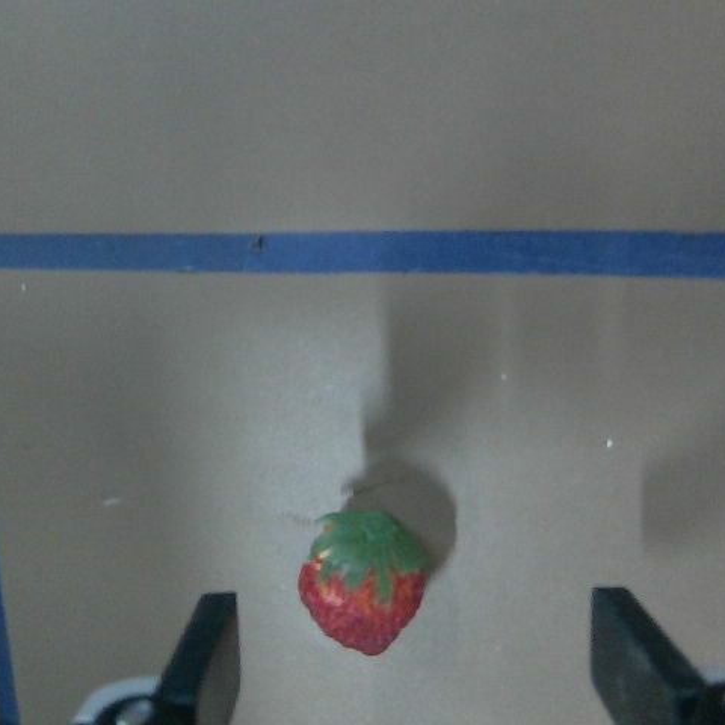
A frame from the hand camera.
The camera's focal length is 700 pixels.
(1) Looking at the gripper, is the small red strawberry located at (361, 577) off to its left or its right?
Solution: left
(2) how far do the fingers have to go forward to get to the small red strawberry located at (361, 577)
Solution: 0.7cm
